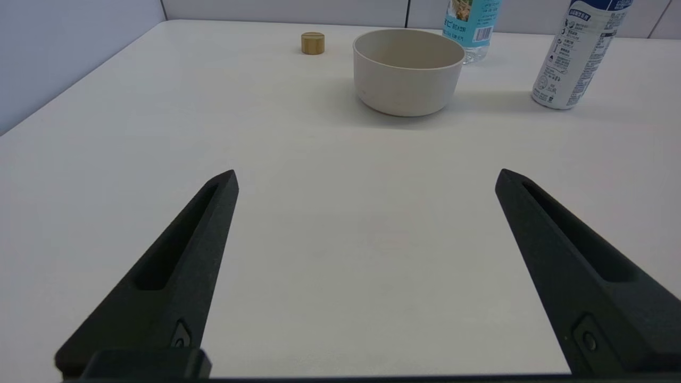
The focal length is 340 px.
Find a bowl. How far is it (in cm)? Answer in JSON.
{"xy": [404, 91], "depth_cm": 32.3}
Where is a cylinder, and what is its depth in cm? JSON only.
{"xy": [313, 43], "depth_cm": 46.3}
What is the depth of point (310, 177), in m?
0.290
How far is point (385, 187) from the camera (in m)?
0.281
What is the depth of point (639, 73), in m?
0.432
